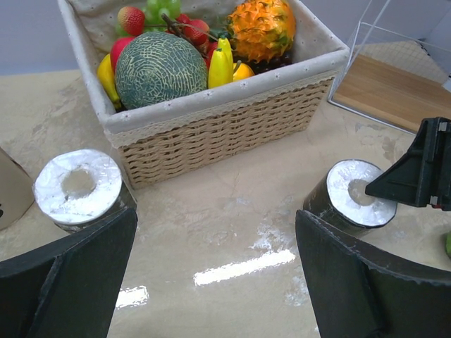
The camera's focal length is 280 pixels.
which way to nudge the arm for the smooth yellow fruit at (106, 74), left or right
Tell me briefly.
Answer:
Left for the smooth yellow fruit at (106, 74).
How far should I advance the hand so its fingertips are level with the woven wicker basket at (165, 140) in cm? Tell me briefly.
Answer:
19.4 cm forward.
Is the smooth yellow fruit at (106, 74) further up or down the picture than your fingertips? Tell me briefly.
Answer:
The smooth yellow fruit at (106, 74) is further up in the picture.
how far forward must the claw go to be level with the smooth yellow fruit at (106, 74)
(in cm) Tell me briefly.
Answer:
31.6 cm from the fingertips.
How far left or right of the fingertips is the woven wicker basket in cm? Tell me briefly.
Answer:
7.7 cm to the left or so.
